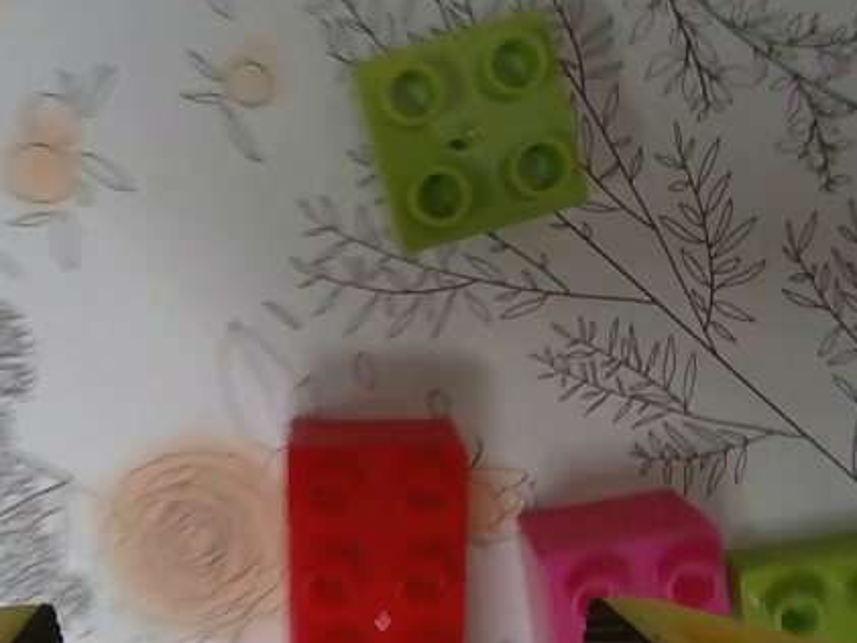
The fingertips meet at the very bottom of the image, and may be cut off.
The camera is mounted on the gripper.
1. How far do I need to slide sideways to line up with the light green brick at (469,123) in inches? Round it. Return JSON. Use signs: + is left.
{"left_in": -1}
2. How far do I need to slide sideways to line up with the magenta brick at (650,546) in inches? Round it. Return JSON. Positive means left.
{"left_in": -2}
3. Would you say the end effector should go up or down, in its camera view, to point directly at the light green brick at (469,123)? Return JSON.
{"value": "up"}
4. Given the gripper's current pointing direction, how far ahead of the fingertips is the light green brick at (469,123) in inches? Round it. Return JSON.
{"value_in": 2}
